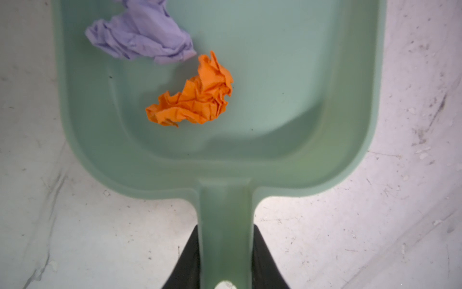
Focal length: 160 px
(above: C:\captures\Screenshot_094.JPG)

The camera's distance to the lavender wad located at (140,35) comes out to 7.9 centimetres.
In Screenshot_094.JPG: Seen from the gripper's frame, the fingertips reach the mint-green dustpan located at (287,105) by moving 3.8 centimetres right, 6.3 centimetres up and 3.5 centimetres forward.
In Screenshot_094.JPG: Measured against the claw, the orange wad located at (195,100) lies left.
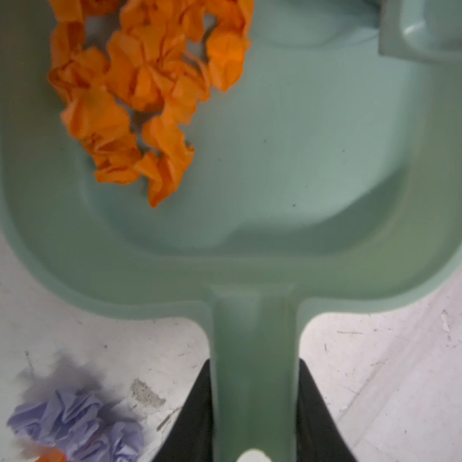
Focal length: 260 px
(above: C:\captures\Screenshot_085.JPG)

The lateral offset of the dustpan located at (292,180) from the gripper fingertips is 1.5 centimetres right.
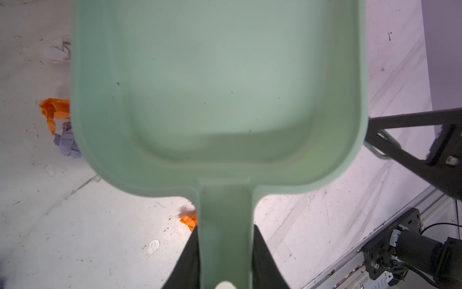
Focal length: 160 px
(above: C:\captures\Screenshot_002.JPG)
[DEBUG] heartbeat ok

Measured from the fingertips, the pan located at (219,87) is 8.1 centimetres away.
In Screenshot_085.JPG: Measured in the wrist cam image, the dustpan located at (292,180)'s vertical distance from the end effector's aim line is 5.8 centimetres up.
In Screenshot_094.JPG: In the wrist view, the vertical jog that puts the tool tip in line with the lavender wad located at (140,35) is 9.6 centimetres up.
